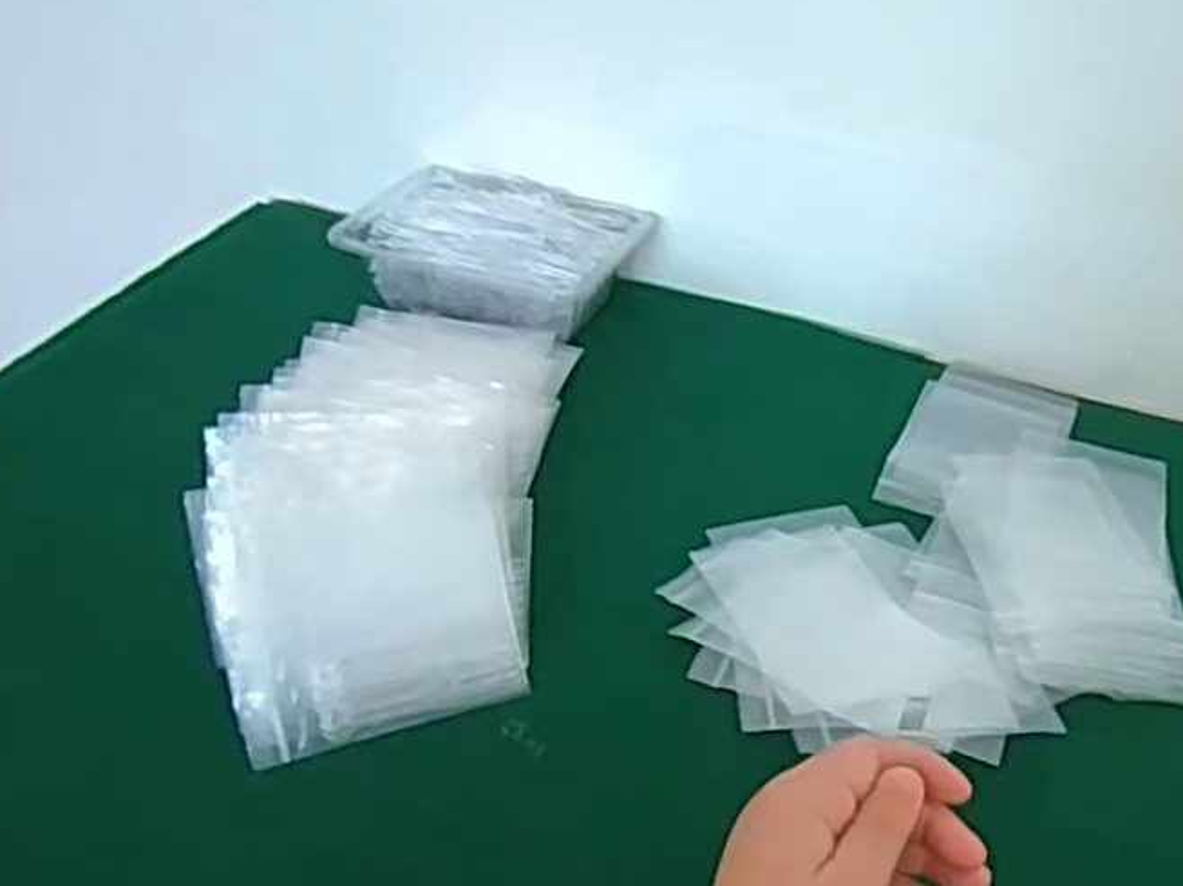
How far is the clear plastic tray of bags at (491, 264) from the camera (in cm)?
77.6
